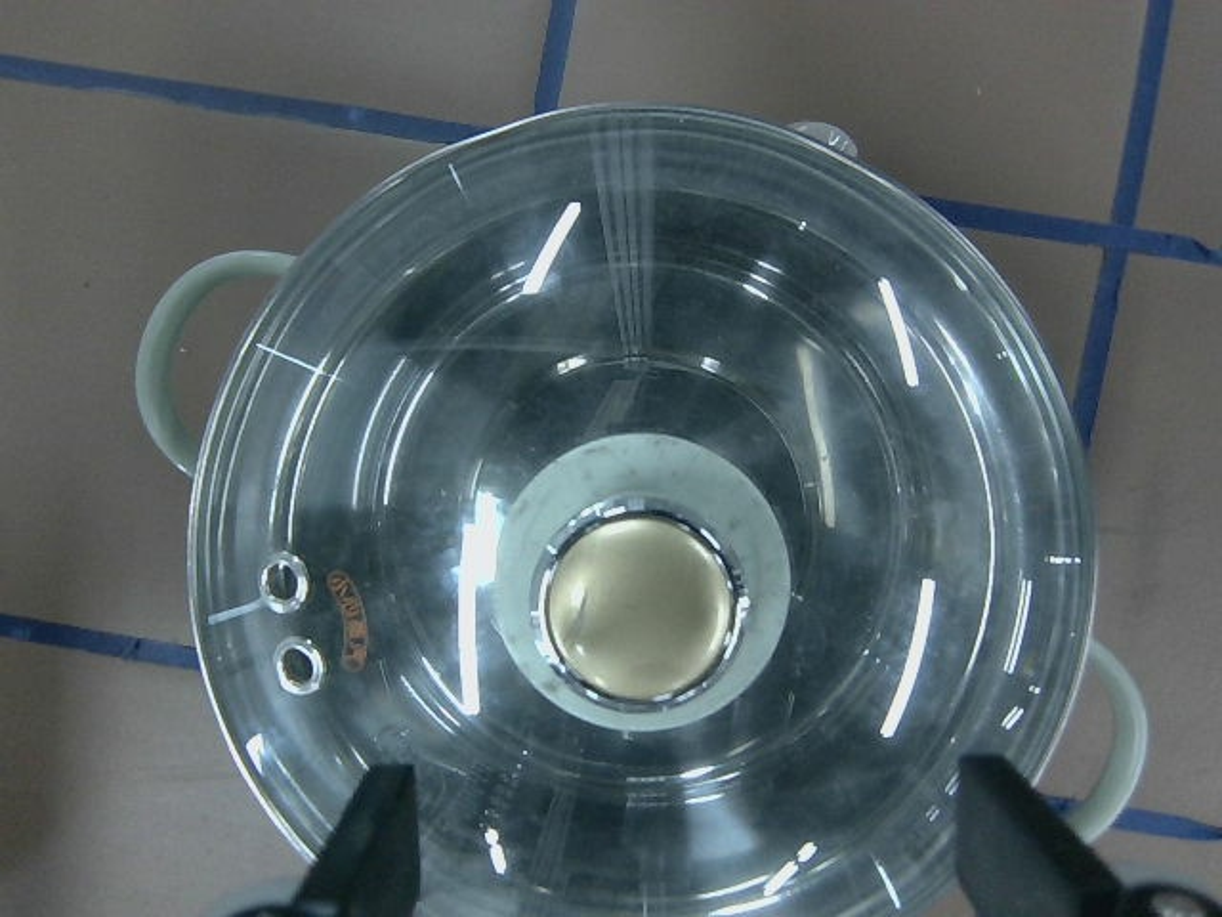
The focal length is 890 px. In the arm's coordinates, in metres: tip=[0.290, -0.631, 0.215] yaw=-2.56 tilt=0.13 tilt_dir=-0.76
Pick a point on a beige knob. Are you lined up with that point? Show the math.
Beige knob: pixel (640, 608)
Going straight down, the gripper lands at: (675, 736)
Error right in the picture ≈ -0.007 m
Error up in the picture ≈ 0.027 m
Picture right, in the arm's axes = (cos(yaw), sin(yaw)) = (cos(-2.56), sin(-2.56)) = (-0.836, -0.549)
Picture up, in the arm's axes = (-sin(yaw), cos(yaw)) = (0.549, -0.836)
Move = error right * picture right + error up * picture up = -0.007 * (-0.836, -0.549) + 0.027 * (0.549, -0.836) = (0.021, -0.019) m
Goal = tip + move = (0.290, -0.631) + (0.021, -0.019) = (0.311, -0.650) m
Length of the move = sqrt(0.021^2 + (-0.019)^2) = 0.028 m
Lined up (within 0.02 m)? 0.028 >= 0.02, so no
